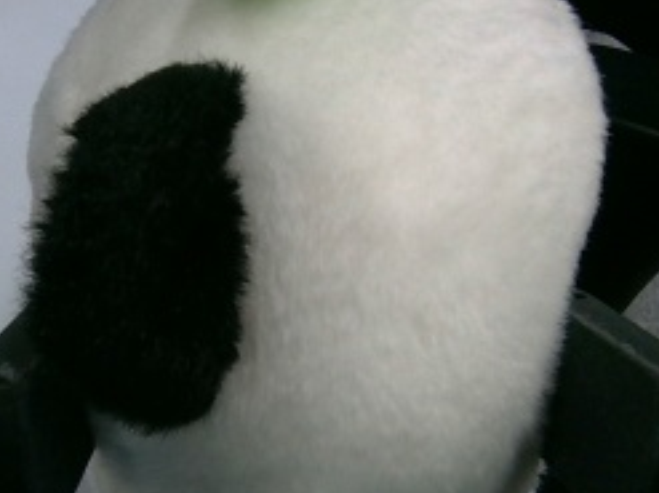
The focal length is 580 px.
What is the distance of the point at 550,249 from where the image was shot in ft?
0.243

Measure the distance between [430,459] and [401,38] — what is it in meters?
0.050

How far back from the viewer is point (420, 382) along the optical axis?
68 mm

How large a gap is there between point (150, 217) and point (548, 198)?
0.047 meters

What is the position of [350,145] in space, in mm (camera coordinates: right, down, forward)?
(2, -11, 65)

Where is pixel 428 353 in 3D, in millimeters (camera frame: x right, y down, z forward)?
(11, 12, 68)

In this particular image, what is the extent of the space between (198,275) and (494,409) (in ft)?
0.130

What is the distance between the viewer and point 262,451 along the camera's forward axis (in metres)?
0.068

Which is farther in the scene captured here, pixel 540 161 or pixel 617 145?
pixel 617 145

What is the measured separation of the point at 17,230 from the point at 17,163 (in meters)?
0.046

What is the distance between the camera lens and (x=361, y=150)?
0.065 metres

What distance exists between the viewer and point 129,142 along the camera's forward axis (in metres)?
0.060

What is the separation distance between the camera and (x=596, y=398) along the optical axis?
0.260ft

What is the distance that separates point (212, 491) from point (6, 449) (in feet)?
0.086

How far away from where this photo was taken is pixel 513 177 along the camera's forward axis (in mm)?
70

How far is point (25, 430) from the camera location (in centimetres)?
6.5

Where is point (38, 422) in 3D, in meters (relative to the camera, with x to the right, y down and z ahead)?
(-0.037, 0.022, 0.068)

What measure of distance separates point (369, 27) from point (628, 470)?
6.2 cm

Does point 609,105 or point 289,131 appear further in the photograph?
point 609,105

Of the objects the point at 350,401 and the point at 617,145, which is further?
the point at 617,145

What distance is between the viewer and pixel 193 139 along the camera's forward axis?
0.061 m
